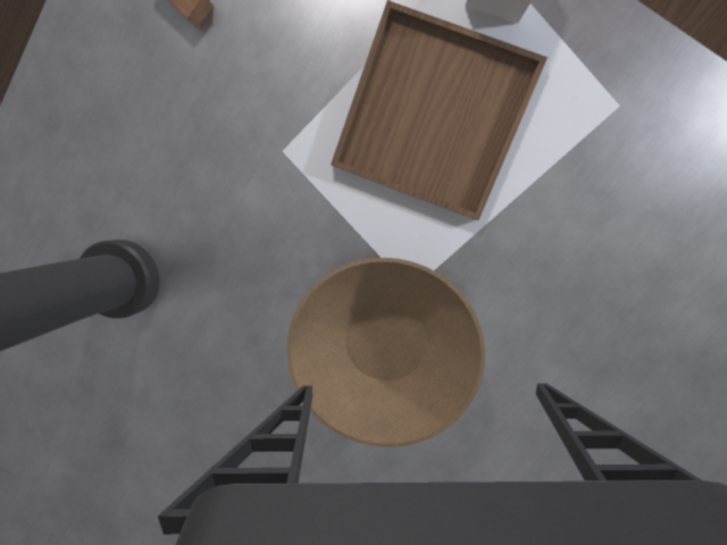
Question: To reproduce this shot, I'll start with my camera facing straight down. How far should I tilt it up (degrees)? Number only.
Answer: 11

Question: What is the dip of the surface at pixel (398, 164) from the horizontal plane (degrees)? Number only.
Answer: 0

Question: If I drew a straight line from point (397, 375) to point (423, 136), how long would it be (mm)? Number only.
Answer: 257

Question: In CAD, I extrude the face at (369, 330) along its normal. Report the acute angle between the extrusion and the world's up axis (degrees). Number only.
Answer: 0

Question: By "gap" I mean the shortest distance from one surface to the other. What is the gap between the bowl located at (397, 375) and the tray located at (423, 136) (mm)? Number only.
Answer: 70

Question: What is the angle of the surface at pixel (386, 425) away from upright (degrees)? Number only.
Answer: 47

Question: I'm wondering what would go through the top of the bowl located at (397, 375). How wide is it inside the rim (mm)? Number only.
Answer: 190

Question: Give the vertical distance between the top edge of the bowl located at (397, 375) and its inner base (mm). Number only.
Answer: 43

